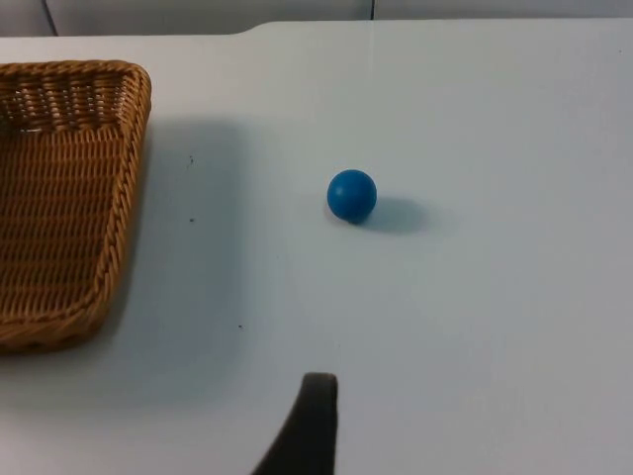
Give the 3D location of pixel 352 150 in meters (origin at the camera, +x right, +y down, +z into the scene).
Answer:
(0.034, -0.096, 0.557)

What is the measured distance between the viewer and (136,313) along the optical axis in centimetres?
44.0

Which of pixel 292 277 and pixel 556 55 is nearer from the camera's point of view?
pixel 292 277

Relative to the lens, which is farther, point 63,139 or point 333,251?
point 63,139

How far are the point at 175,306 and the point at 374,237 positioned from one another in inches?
6.56

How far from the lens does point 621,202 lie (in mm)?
522

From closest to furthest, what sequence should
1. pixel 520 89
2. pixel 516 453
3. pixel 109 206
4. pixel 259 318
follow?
pixel 516 453 < pixel 259 318 < pixel 109 206 < pixel 520 89

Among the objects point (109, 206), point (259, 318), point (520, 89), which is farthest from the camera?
point (520, 89)

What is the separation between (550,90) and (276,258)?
0.352 meters

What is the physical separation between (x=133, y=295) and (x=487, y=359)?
260mm

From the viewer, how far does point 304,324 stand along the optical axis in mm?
437

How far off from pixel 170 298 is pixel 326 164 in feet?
0.623

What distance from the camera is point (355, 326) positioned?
0.436m

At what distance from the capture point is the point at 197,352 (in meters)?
0.420

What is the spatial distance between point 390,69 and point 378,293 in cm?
29.2

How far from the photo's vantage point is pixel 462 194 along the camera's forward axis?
52.4 centimetres

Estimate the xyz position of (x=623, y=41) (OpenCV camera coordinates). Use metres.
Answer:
(0.346, -0.241, 0.684)

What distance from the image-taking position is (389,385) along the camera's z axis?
40.7 centimetres

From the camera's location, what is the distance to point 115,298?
448mm

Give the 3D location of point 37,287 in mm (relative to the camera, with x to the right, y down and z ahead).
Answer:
(-203, 24, 444)

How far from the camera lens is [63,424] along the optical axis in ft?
1.266

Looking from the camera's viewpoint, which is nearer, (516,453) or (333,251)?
(516,453)

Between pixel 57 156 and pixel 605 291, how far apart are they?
0.465 metres
